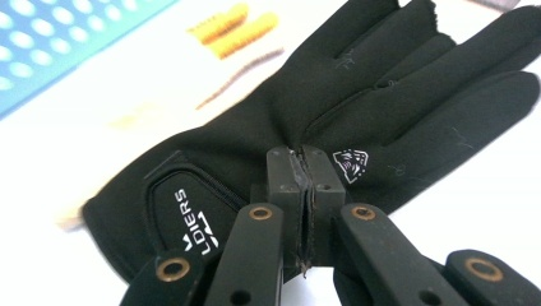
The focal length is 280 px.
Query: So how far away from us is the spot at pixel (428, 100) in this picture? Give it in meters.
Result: Approx. 0.123 m.
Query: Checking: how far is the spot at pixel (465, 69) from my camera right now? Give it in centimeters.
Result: Approx. 12.3 cm.
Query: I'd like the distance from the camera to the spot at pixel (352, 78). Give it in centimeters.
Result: Approx. 13.4 cm.
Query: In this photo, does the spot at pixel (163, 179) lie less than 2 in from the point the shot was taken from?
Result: No.
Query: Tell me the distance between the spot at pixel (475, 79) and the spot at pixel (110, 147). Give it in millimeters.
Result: Approx. 196 mm.
